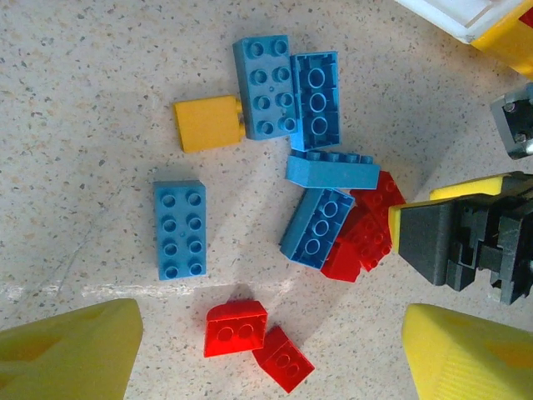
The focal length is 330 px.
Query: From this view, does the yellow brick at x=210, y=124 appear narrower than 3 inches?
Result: yes
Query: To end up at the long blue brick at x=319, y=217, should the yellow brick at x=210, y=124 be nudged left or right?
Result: right
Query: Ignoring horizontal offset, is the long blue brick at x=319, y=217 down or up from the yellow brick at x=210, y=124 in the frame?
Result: down
